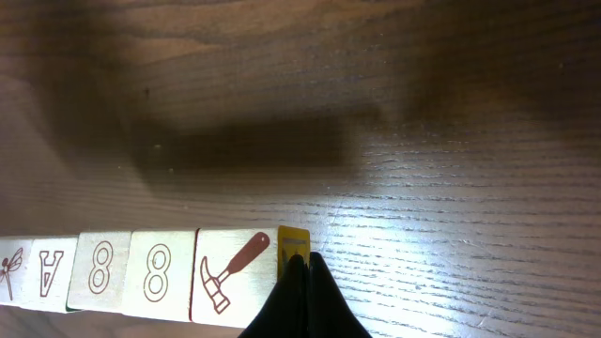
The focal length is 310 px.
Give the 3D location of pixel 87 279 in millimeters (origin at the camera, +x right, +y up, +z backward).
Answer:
(-94, -50, -135)

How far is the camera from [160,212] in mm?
207

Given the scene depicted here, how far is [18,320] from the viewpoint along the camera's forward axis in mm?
339

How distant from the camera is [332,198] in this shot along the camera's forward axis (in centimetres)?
15.4

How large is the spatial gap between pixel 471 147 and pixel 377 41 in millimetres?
60

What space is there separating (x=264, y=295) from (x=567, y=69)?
0.434 feet

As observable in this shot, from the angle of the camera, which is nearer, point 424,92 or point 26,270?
point 424,92

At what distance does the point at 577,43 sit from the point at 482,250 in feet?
0.279

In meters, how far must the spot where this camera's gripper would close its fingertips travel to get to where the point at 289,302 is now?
0.031

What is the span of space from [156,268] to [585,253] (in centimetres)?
16.7

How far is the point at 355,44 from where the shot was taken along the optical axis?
0.135m

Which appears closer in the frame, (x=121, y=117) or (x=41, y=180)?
(x=121, y=117)

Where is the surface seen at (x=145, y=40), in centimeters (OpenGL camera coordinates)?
(-9.2, 7.6, -18.2)

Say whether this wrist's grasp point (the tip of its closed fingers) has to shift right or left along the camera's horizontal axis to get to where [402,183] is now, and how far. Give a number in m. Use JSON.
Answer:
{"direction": "right", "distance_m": 0.048}

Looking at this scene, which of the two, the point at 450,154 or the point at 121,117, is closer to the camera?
the point at 450,154

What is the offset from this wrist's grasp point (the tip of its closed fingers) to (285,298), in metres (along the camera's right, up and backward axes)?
(-0.002, 0.006, 0.029)

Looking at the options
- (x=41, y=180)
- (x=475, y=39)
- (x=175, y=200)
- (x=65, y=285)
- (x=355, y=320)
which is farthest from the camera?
(x=41, y=180)

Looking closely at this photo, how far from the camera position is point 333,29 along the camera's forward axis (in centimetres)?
13.7

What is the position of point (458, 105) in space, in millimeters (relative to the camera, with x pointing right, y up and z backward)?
(66, 25, -124)

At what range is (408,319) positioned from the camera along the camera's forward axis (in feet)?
0.497

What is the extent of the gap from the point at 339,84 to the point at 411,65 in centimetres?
3.2

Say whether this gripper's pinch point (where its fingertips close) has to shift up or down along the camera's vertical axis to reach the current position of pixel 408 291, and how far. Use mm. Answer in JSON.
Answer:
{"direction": "down", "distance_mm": 26}

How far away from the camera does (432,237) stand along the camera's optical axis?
139 millimetres

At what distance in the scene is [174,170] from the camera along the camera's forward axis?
0.194m

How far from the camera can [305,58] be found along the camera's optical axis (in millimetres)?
145

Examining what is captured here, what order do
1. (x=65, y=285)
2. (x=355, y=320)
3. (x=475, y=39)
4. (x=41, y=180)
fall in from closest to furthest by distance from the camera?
(x=355, y=320)
(x=475, y=39)
(x=65, y=285)
(x=41, y=180)

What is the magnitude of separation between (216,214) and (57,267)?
0.080 meters
